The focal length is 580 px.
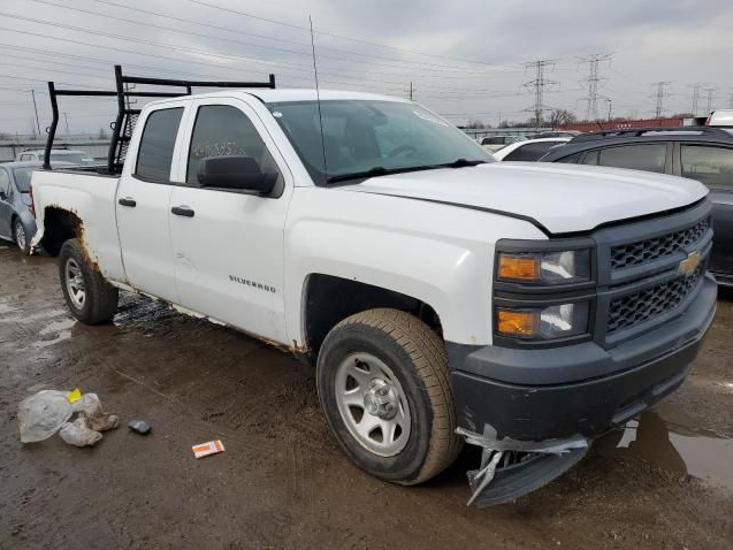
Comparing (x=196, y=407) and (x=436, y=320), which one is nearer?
(x=436, y=320)

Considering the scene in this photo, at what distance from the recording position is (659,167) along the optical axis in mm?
5882

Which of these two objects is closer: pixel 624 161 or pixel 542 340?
pixel 542 340

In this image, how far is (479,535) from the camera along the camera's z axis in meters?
2.55

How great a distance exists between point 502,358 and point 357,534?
1067mm

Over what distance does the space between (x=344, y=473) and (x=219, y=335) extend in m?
2.57

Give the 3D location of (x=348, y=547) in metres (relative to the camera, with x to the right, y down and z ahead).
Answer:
(-0.08, 1.17, 2.51)

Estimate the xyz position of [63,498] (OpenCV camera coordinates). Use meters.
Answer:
(-1.52, 1.12, 2.93)

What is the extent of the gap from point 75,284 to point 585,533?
16.4 ft

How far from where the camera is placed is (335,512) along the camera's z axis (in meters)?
2.73

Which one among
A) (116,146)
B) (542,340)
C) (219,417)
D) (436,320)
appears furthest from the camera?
(116,146)

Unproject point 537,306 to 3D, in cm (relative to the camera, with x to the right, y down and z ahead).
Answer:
(64, 12, 219)

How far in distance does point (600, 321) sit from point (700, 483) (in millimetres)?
1272

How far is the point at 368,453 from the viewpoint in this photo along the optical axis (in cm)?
293

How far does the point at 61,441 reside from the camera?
3.50 m

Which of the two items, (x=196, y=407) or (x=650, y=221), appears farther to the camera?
(x=196, y=407)

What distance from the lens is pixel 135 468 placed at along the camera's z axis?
3159mm

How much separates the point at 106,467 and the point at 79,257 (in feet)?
8.79

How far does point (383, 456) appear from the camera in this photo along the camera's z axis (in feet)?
9.37

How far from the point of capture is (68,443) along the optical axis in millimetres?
3440

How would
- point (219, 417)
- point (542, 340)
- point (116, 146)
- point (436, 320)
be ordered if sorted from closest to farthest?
point (542, 340)
point (436, 320)
point (219, 417)
point (116, 146)

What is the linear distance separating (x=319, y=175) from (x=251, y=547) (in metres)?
1.83

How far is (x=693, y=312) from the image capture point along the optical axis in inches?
110
